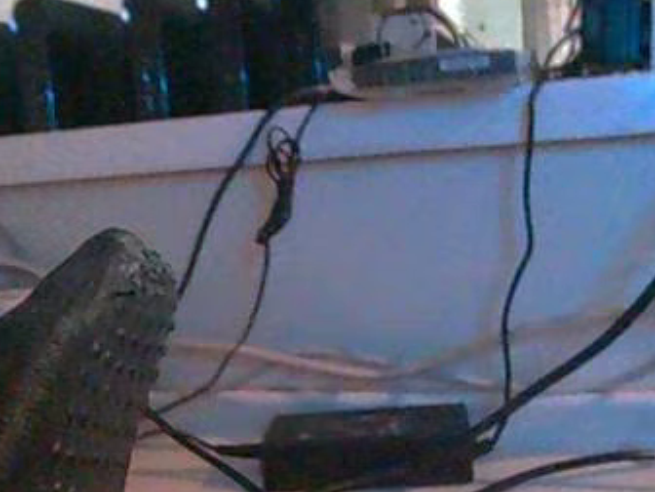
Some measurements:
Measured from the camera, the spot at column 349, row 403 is 54 centimeters away.
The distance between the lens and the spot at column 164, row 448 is 57 centimeters.
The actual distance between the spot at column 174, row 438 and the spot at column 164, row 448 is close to 4 centimeters.
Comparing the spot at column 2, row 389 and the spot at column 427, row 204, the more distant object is the spot at column 427, row 204.
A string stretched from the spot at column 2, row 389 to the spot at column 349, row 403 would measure 48 centimeters.
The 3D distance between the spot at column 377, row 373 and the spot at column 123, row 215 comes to 22 centimeters.
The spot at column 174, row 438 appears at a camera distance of 53 centimeters.
